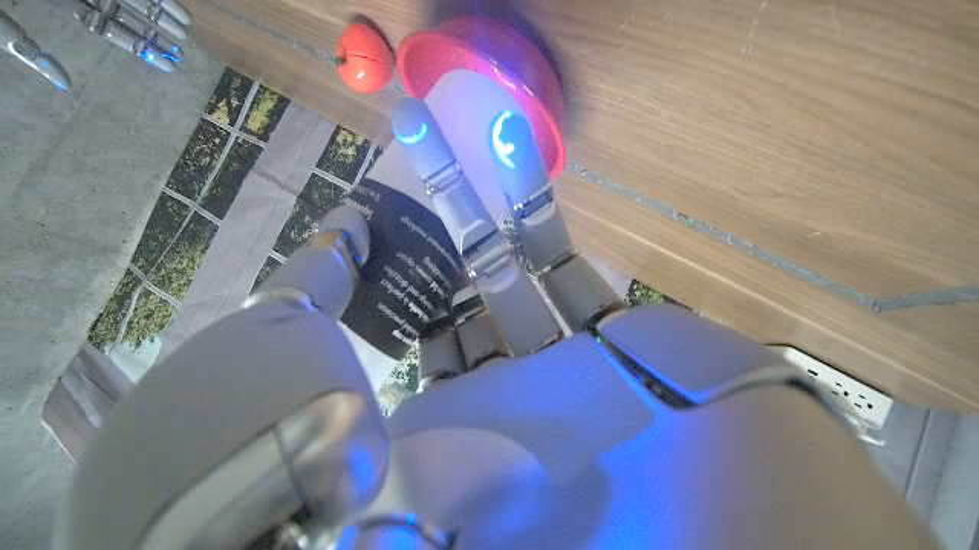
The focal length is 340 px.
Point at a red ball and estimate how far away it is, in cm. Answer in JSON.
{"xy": [364, 54], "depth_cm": 34.1}
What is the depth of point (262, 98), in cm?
83.4
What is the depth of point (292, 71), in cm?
61.8
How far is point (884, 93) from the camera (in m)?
0.17
